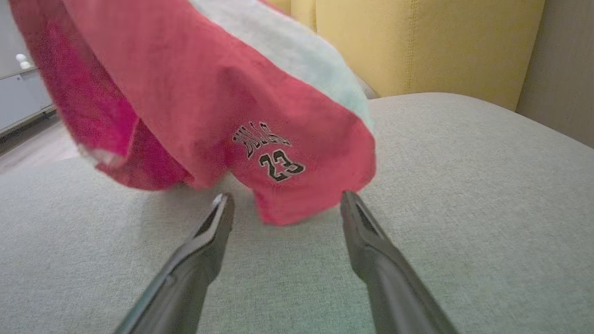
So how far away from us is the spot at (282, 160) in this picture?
0.190 m.
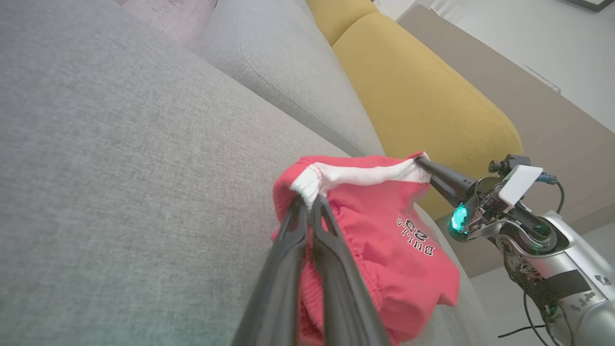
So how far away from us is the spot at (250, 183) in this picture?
0.167 m.
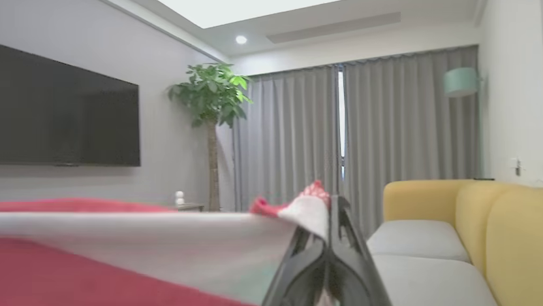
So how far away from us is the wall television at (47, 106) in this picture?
2.371 m.
